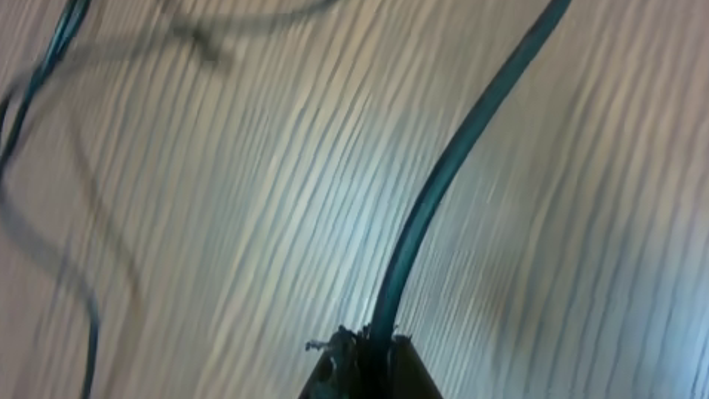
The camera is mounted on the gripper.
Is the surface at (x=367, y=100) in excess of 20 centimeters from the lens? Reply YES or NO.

YES

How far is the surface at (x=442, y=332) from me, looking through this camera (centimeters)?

27.7 centimeters

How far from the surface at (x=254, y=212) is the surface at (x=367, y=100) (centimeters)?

9.9 centimeters

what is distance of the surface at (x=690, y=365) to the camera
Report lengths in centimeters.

24.7 centimeters

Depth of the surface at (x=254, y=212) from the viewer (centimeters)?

30.6 centimeters

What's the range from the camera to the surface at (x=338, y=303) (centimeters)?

29.1 centimeters

